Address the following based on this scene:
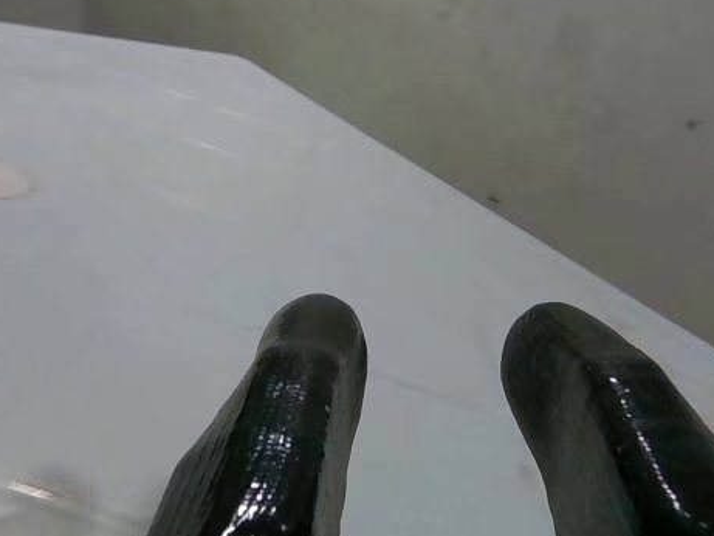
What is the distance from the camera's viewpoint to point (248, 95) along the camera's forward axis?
706mm

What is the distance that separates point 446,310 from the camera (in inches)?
14.09

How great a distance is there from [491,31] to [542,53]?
7.4 cm

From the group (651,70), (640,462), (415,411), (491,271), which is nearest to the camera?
(640,462)

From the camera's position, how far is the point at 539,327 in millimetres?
92

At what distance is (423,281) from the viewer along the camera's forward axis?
1.260ft

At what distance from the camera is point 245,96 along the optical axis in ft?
2.310

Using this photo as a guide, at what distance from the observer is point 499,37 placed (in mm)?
813

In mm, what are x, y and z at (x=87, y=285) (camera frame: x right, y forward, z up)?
(-119, 289, -8)

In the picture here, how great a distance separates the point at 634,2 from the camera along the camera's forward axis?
0.763 meters

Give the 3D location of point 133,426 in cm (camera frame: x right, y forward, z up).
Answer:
(-7.6, 22.1, -5.4)

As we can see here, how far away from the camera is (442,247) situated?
44.2cm

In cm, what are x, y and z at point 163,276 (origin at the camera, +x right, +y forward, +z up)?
(-9.3, 31.3, -0.4)

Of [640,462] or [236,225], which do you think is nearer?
[640,462]

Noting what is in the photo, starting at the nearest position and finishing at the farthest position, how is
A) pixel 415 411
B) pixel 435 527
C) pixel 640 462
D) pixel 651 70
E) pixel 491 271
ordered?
pixel 640 462 < pixel 435 527 < pixel 415 411 < pixel 491 271 < pixel 651 70

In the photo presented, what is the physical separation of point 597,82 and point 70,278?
689 millimetres

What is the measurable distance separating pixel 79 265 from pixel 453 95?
655 millimetres

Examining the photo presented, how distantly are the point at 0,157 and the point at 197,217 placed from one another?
0.121m

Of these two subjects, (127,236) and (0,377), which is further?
(127,236)

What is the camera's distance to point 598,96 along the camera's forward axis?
777 millimetres

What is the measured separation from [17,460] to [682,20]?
2.745ft

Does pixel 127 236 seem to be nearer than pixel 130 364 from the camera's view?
No
